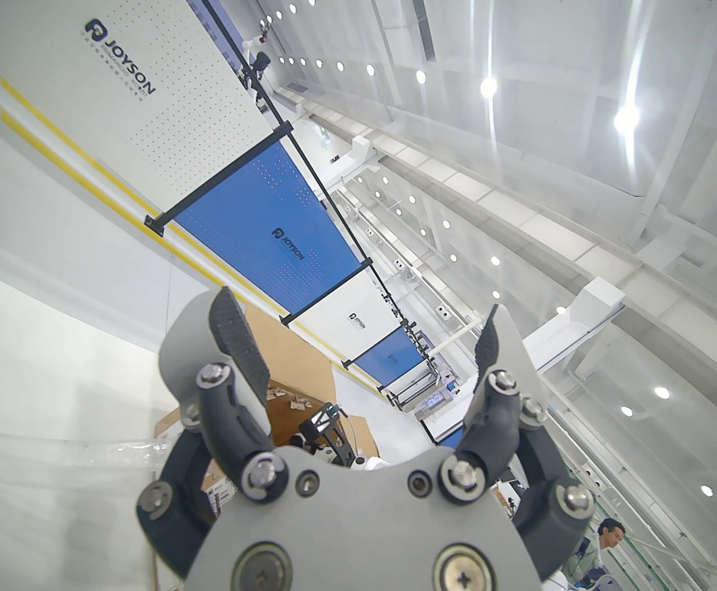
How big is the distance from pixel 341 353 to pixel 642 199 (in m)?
7.516

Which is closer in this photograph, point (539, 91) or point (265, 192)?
point (265, 192)

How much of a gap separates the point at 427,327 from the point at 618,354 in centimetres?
559.3

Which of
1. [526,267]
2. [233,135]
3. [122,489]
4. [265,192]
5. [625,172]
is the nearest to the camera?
[122,489]

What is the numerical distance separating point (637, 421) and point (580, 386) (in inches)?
68.83

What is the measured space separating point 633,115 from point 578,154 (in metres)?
1.433

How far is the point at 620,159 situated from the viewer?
5.558 m

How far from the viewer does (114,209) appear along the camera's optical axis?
155.0 cm

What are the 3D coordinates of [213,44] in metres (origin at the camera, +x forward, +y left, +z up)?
(1.375, 0.848, 1.391)

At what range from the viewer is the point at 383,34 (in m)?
8.216

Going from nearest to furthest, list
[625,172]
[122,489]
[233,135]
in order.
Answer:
[122,489]
[233,135]
[625,172]

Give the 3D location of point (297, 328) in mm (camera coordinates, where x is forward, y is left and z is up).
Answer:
(3119, 795, -380)

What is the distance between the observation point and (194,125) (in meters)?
1.598

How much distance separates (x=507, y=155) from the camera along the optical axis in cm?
797.4

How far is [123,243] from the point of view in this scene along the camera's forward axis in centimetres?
146.3

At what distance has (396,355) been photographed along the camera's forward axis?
14.438 ft

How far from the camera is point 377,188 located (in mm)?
12774

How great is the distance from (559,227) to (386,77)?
7.856 m

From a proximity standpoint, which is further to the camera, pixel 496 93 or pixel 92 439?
pixel 496 93

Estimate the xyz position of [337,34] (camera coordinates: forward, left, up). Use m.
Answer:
(9.513, 1.085, 9.819)

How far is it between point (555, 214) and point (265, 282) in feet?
27.287

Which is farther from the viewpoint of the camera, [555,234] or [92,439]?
[555,234]

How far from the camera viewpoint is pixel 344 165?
40.109ft
